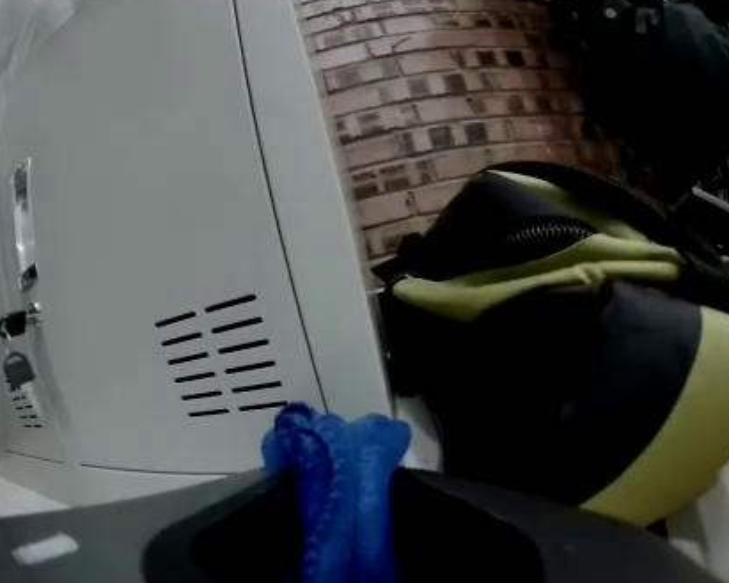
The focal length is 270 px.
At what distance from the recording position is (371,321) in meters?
0.12

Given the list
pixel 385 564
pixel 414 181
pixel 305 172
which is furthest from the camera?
pixel 414 181

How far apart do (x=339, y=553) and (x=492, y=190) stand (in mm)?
176

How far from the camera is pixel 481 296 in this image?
113mm

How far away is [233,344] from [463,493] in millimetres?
117

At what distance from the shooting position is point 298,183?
0.378 ft

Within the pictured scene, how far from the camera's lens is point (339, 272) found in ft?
0.39

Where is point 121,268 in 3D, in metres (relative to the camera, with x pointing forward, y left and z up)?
(0.121, 0.139, 0.019)

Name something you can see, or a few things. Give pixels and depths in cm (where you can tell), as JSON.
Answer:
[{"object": "yellow-and-black backpack", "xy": [603, 334]}, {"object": "bunched blue cloth", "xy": [334, 530], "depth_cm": 6.6}]

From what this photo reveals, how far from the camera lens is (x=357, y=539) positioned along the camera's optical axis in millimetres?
67

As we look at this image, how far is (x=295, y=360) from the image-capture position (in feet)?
0.40

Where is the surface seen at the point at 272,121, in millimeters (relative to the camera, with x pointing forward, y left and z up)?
(113, 41, 81)

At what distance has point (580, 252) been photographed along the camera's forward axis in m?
0.09

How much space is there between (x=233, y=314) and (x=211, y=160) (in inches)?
3.04

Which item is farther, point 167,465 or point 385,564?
point 167,465

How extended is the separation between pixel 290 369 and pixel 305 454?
0.05m

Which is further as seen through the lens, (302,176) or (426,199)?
(426,199)

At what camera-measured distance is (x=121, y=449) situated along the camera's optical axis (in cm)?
13.2
